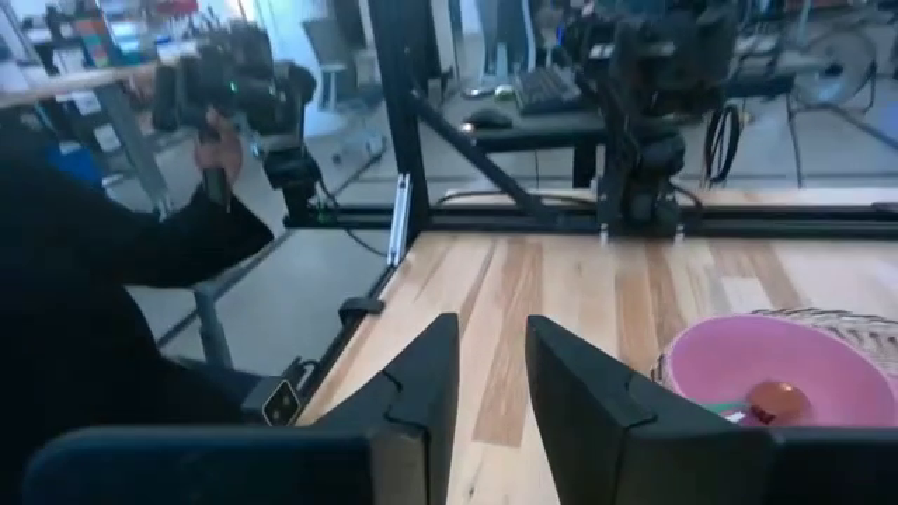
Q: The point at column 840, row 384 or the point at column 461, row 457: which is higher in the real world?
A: the point at column 840, row 384
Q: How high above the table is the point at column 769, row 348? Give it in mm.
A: 56 mm
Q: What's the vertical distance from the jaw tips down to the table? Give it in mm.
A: 301 mm
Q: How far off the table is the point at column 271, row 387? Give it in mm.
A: 53 mm
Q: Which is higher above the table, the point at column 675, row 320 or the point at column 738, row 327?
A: the point at column 738, row 327
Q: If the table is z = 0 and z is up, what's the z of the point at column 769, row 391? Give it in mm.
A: 36 mm
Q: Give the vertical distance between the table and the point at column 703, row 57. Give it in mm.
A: 288 mm
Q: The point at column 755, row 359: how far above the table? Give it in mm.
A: 44 mm
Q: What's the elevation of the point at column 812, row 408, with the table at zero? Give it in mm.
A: 28 mm
